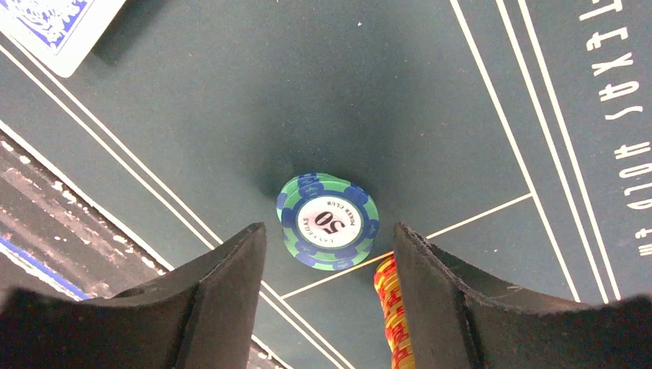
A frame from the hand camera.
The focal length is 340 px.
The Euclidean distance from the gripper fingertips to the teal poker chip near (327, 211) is 0.7 in.
